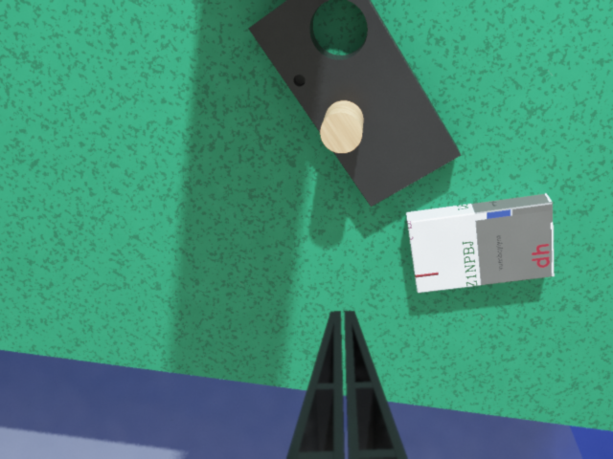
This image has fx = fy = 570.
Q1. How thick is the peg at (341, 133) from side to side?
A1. 27 millimetres

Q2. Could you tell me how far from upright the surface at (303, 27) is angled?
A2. 90°

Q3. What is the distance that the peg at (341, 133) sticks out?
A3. 33 millimetres

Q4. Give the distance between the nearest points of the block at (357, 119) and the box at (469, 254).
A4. 25 millimetres

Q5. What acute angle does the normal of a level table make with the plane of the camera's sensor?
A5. 63°

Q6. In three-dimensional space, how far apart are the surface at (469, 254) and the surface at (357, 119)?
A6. 145 millimetres

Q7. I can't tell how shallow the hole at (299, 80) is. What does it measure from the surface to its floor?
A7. 8 millimetres

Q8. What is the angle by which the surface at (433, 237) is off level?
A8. 0°

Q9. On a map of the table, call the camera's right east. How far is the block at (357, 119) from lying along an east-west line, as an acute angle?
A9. 55°

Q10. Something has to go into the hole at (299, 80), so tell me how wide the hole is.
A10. 8 millimetres

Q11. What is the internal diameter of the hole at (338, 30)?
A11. 38 millimetres

